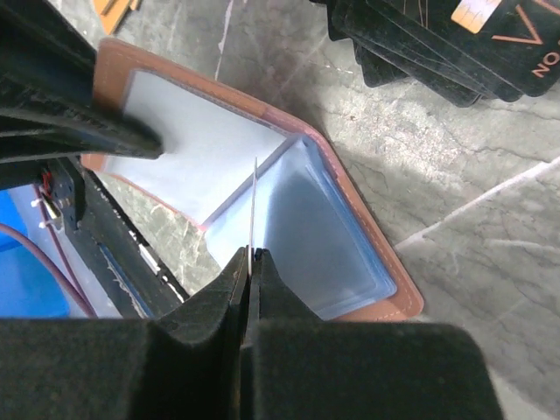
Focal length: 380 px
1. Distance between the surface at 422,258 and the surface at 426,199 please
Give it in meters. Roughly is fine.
About 0.02 meters apart.
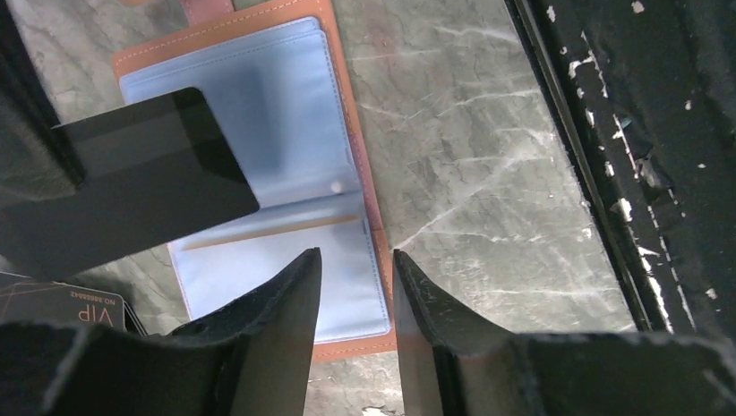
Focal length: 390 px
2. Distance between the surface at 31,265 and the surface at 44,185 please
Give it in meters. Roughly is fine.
About 0.04 meters apart.
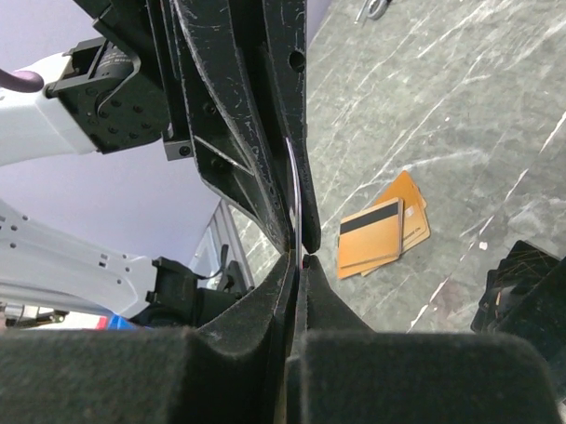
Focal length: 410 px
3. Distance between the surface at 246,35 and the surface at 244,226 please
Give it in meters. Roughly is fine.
About 0.54 meters apart.
